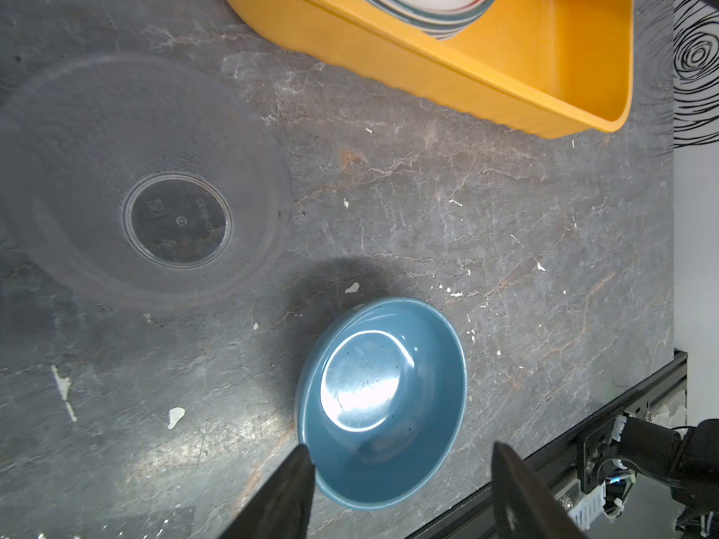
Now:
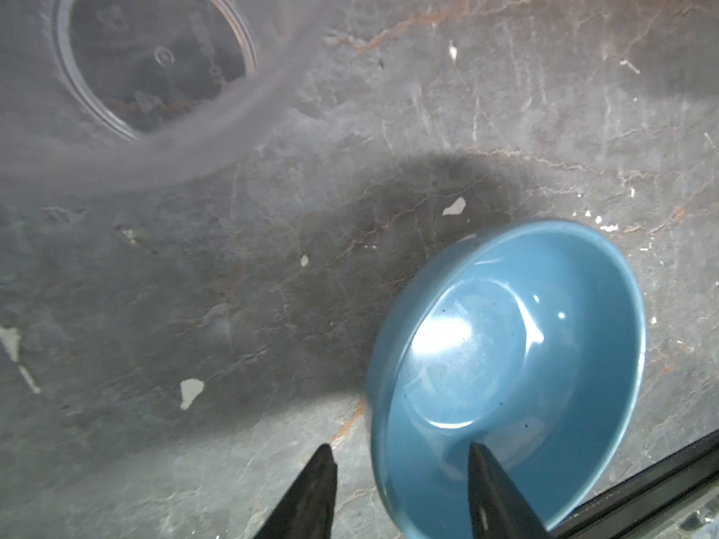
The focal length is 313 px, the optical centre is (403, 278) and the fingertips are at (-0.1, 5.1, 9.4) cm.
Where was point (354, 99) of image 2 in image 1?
[288, 233]
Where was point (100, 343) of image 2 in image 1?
[120, 385]
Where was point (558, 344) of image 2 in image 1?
[424, 372]
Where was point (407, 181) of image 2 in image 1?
[321, 275]
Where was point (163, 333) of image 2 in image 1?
[161, 377]
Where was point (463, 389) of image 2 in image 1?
[365, 405]
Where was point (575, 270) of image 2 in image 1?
[423, 322]
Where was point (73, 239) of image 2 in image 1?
[113, 321]
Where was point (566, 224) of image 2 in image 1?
[403, 299]
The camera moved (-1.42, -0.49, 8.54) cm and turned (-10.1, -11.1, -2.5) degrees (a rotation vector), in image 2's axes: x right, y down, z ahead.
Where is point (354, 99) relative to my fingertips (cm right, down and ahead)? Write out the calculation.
In image 1: (288, 233)
Lens distortion: small, but non-square pixels can throw off triangulation
Estimated depth ≈ 10.9 cm
Right of the camera ≈ -1.7 cm
Down from the camera ≈ -5.8 cm
Offset = (right, down, depth) − fingertips = (-1.7, -5.8, 10.9) − (-0.1, 5.1, 9.4) = (-1.6, -10.9, 1.5) cm
Would closing now pinch that exact spot? no
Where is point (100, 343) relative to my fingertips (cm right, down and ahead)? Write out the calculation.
In image 1: (120, 385)
Lens distortion: small
With the camera's turn undone = (120, 385) rotated by (10.1, 11.1, 2.5) degrees = (220, 307)
Disparity in x = 220 − 100 = 120 px
Pixels from centre = 220 − 403 = -183 px
Depth = (focal length × move right − pixels from centre × move ahead) / disparity = (313 × (-1.42) − (-183) × 8.54) / 120 = (-444.46 − (-1562.82)) / 120 = 1118.36 / 120 = 9.3 cm
Right of the camera = (x − centre x) × depth / focal length = (100 − 403) × 9.3 / 313 = -9.0 cm
Down from the camera = (y − centre y) × depth / focal length = (343 − 278) × 9.3 / 313 = 1.9 cm
Offset = (right, down, depth) − fingertips = (-9.0, 1.9, 9.3) − (-0.1, 5.1, 9.4) = (-8.9, -3.2, -0.1) cm
Would closing now pinch that exact spot? no
